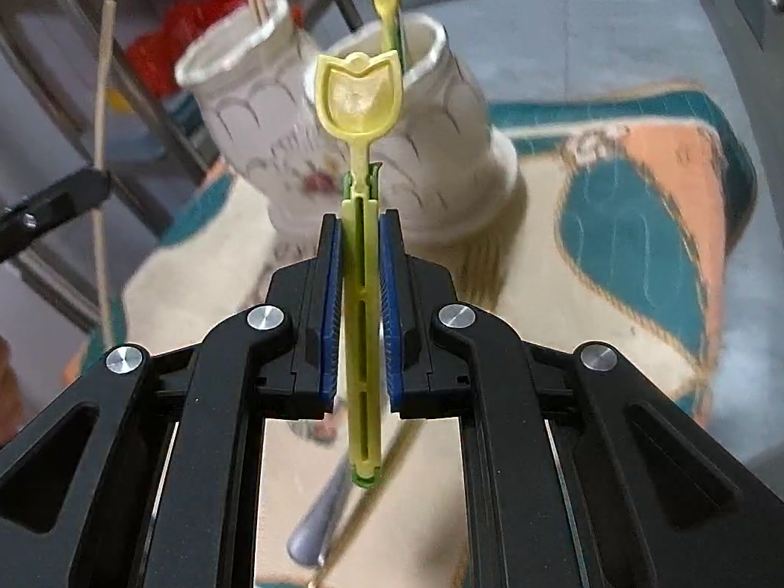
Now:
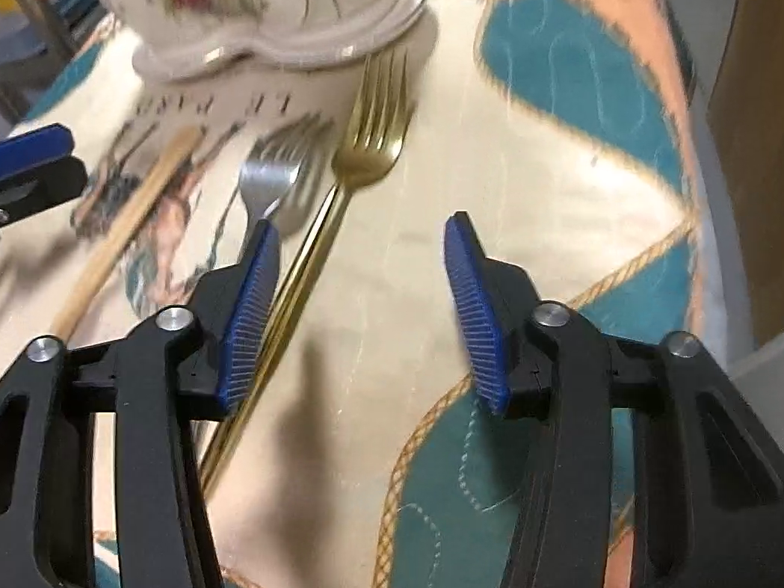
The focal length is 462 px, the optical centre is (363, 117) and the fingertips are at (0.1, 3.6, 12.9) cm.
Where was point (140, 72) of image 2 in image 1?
[275, 225]
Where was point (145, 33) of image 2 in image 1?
[282, 203]
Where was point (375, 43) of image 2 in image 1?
[475, 227]
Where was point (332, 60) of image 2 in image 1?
[441, 243]
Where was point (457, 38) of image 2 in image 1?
[542, 208]
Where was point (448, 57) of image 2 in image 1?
[533, 226]
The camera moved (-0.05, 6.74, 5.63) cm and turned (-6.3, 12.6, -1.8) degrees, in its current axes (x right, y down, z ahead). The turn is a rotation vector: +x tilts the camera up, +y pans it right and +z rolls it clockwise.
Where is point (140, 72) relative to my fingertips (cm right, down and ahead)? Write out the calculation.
Match in image 1: (275, 225)
Lens distortion: too large to triangulate
Depth ≈ 24.8 cm
Right of the camera ≈ -13.1 cm
Down from the camera ≈ -2.6 cm
Offset = (right, down, depth) - fingertips = (-13.1, -2.6, 24.8) - (0.1, 3.6, 12.9) = (-13.2, -6.2, 11.9) cm
Between the fingers? no
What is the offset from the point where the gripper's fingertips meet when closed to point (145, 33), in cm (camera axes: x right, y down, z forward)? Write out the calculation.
Match in image 1: (282, 203)
Lens distortion: too large to triangulate
Depth ≈ 22.6 cm
Right of the camera ≈ -11.7 cm
Down from the camera ≈ -4.5 cm
Offset = (right, down, depth) - fingertips = (-11.7, -4.5, 22.6) - (0.1, 3.6, 12.9) = (-11.8, -8.1, 9.7) cm
Between the fingers? no
